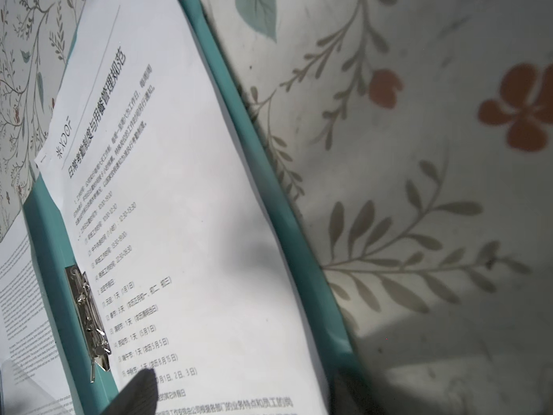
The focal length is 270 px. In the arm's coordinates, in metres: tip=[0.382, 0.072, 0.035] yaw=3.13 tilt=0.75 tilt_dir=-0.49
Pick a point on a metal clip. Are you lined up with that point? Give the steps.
Metal clip: at (95, 338)
Going straight down, the gripper lands at: (274, 355)
Offset right in the picture ≈ -0.167 m
Offset up in the picture ≈ -0.048 m (measured in the arm's xy plane; from this camera angle, the point appears above the landing spot)
Picture right, in the arm's axes = (cos(yaw), sin(yaw)) = (cos(3.13), sin(3.13)) = (-1.000, 0.012)
Picture up, in the arm's axes = (-sin(yaw), cos(yaw)) = (-0.012, -1.000)
Move = offset right × picture right + offset up × picture up = -0.167 × (-1.000, 0.012) + (-0.048) × (-0.012, -1.000) = (0.168, 0.046) m
Target = tip + move = (0.382, 0.072) + (0.168, 0.046) = (0.550, 0.118) m
Length of the move = √(0.168² + 0.046²) = 0.174 m
Lined up (within 0.02 m)? 0.174 ≥ 0.02, so no
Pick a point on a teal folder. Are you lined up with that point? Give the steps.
Teal folder: at (52, 248)
Going straight down, the gripper lands at: (274, 355)
Offset right in the picture ≈ -0.250 m
Offset up in the picture ≈ 0.011 m
Picture right, in the arm's axes = (cos(yaw), sin(yaw)) = (cos(3.13), sin(3.13)) = (-1.000, 0.012)
Picture up, in the arm's axes = (-sin(yaw), cos(yaw)) = (-0.012, -1.000)
Move = offset right × picture right + offset up × picture up = -0.250 × (-1.000, 0.012) + 0.011 × (-0.012, -1.000) = (0.250, -0.014) m
Target = tip + move = (0.382, 0.072) + (0.250, -0.014) = (0.632, 0.058) m
Length of the move = √(0.250² + (-0.014)²) = 0.250 m
Lined up (within 0.02 m)? 0.250 ≥ 0.02, so no
